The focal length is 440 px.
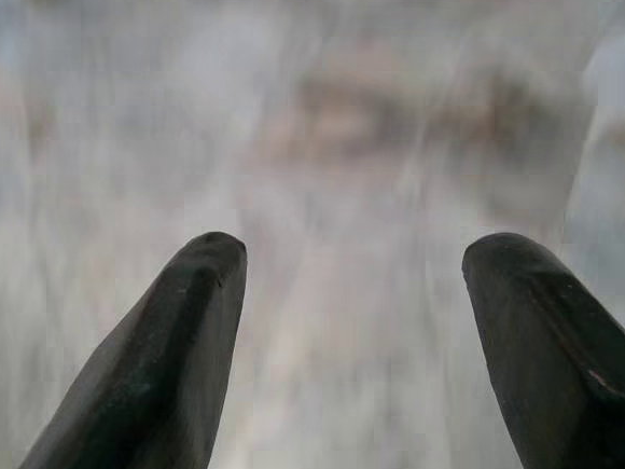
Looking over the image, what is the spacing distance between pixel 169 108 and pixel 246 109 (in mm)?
179

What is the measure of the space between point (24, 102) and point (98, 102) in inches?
7.20

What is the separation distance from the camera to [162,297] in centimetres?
6.9

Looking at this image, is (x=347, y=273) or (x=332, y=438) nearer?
(x=332, y=438)

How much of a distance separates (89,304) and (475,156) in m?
0.817

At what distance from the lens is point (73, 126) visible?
1.002 metres

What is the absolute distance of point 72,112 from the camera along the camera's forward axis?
102.1 cm

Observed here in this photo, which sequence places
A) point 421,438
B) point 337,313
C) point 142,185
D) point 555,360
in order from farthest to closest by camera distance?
point 142,185 > point 337,313 > point 421,438 > point 555,360

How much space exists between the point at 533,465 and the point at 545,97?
1.061 metres

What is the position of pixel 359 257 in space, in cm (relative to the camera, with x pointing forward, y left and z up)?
(83.2, -8.9, -4.4)

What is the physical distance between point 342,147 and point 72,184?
57.8cm

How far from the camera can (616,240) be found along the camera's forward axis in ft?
2.698

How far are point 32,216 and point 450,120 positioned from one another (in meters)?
0.906

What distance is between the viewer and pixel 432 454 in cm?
67.1

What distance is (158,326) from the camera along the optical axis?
63mm

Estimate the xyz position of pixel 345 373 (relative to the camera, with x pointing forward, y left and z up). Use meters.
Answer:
(0.736, -0.055, -0.235)

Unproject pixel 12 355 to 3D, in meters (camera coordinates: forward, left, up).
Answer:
(0.792, 0.534, -0.215)

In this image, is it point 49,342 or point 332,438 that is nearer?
point 332,438

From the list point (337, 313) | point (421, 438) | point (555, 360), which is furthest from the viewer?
point (337, 313)

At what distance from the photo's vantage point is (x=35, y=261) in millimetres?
871

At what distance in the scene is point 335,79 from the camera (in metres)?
1.010

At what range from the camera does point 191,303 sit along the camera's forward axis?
2.65 inches
